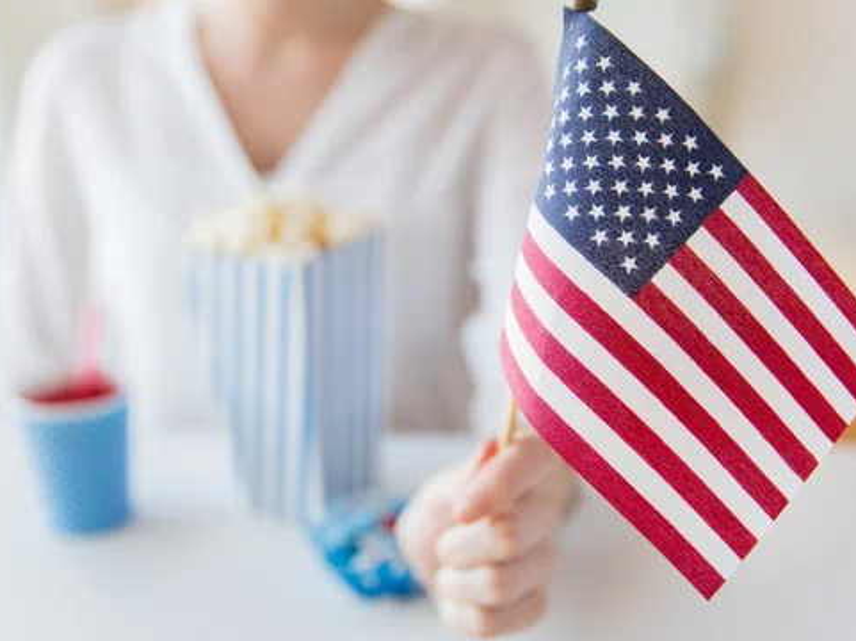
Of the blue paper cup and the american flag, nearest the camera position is the american flag.
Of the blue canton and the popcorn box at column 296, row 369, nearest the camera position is the blue canton.
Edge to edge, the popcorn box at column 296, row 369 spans 10.1cm.
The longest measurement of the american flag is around 24.1cm.
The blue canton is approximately 7.4cm in width.
